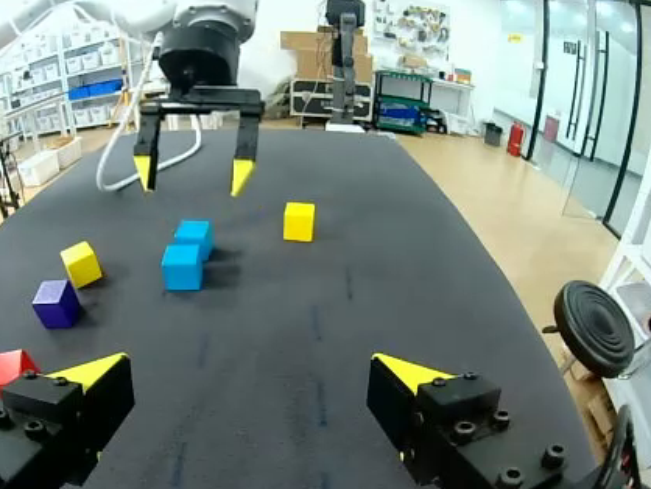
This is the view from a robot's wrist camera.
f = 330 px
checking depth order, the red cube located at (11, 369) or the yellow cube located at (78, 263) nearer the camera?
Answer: the red cube
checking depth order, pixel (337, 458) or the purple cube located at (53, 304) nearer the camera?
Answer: pixel (337, 458)
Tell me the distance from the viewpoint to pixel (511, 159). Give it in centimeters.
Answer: 363.4 cm
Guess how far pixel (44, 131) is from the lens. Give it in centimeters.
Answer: 338.1 cm
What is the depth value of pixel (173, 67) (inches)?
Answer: 9.9 in
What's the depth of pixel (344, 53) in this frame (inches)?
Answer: 88.2 in
